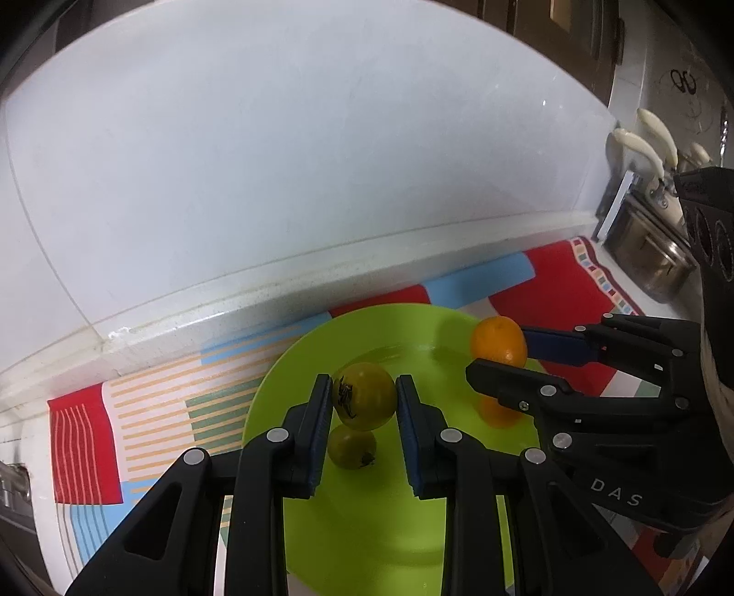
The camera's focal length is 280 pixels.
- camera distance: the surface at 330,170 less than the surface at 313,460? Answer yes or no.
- No
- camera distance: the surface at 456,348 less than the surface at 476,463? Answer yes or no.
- No
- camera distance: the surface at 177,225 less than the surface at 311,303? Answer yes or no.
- Yes
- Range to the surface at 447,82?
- 13.7 centimetres
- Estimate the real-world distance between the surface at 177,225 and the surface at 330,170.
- 9.9 centimetres
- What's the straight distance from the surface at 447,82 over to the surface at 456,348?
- 19.5 centimetres
